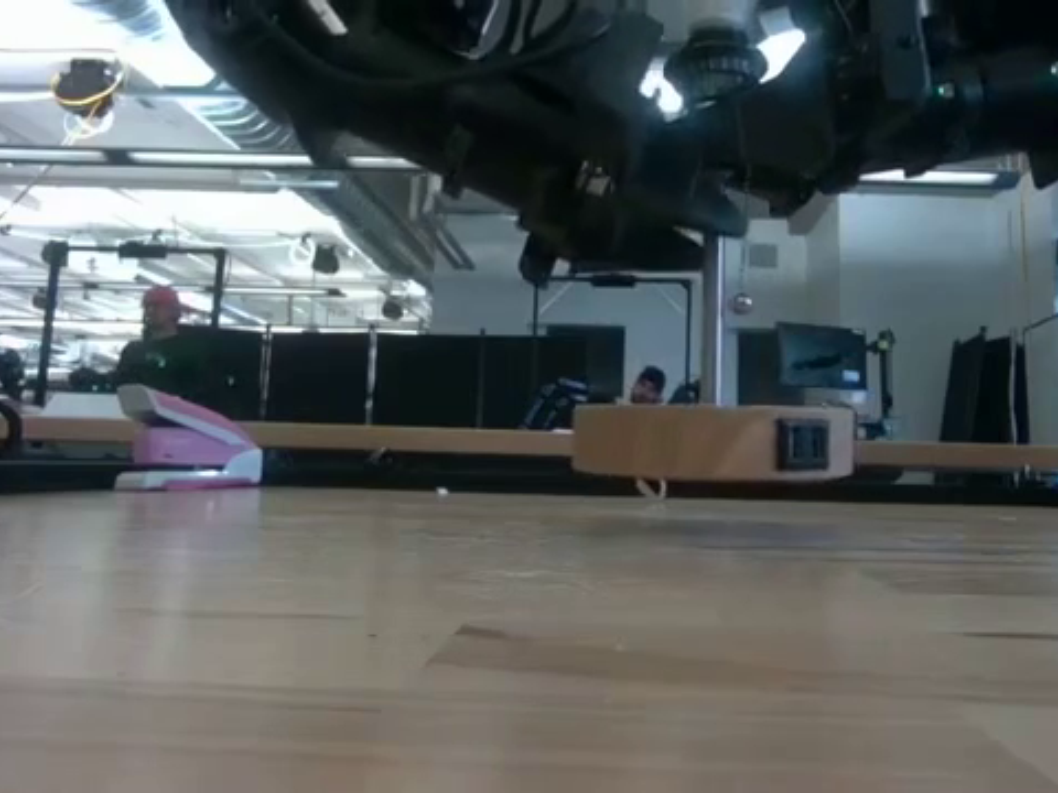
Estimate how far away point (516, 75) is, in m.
0.35
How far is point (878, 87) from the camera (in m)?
0.29
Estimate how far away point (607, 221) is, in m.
0.40
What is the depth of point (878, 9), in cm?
28.8
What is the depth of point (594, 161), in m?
0.30
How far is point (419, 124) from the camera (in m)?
0.33
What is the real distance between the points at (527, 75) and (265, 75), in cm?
12.3
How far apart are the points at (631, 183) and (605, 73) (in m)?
0.06
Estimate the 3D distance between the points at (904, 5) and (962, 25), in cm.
12.6
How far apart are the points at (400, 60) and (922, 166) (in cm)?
27.3
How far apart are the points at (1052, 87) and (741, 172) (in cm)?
15.6
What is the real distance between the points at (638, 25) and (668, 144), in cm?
6.3
